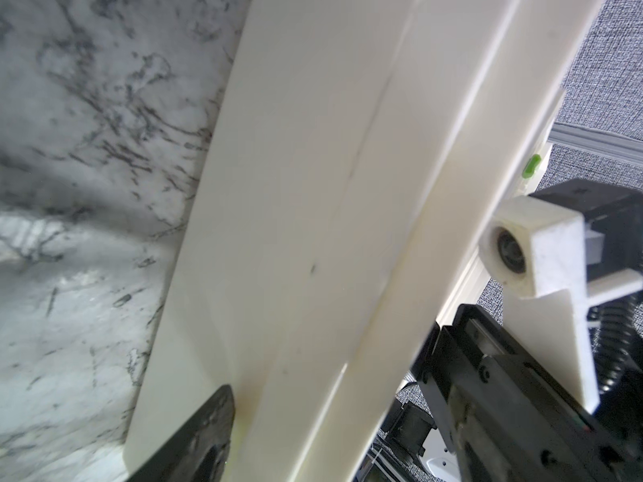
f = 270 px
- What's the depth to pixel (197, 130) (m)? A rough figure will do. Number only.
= 0.10
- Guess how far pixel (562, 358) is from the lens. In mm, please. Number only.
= 105
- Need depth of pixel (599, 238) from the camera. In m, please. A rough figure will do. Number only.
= 0.09
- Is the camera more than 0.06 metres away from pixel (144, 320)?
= yes
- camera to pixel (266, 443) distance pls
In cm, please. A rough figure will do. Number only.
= 9
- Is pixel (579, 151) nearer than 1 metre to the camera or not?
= yes
